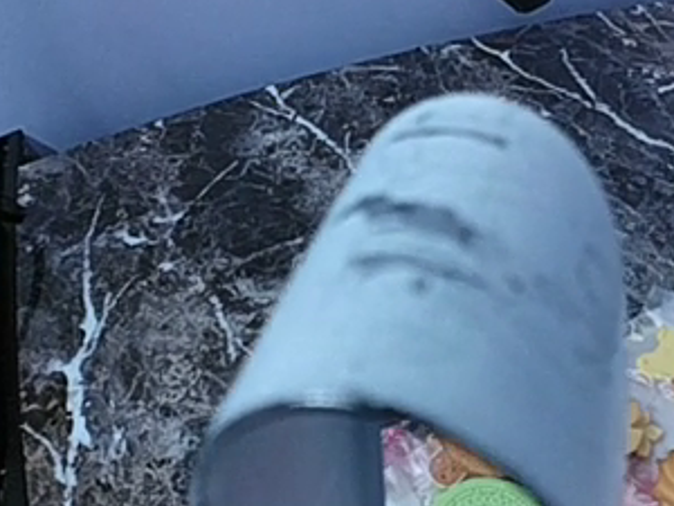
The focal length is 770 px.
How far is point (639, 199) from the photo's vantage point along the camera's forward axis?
1.349 feet

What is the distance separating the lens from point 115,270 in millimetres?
420

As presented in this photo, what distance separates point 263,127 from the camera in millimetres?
513

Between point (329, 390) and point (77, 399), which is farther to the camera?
point (77, 399)

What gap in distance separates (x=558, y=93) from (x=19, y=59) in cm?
39.2

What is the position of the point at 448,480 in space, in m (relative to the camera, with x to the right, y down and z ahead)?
(0.042, 0.087, 0.284)

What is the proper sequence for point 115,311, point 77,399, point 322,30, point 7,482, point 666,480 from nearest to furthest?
point 666,480 < point 7,482 < point 77,399 < point 115,311 < point 322,30

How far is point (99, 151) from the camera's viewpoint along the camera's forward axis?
0.521 meters

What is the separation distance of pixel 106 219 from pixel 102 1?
18.0 centimetres

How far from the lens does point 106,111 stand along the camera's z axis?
581 mm

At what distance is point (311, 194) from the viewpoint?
1.472ft

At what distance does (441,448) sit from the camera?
0.291 metres

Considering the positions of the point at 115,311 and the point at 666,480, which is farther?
the point at 115,311

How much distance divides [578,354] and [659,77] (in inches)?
20.38

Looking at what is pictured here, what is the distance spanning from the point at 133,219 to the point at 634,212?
0.953ft

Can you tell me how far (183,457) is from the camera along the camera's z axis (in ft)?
1.045

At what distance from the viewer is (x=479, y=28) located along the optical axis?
63.0cm

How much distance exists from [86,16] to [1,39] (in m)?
0.066

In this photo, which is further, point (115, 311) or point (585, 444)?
point (115, 311)

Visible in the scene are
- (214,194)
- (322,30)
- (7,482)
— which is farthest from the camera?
(322,30)

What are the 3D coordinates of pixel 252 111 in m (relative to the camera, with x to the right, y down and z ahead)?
(-0.060, -0.099, 0.534)

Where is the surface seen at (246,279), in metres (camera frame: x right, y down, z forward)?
(-0.047, 0.014, 0.399)
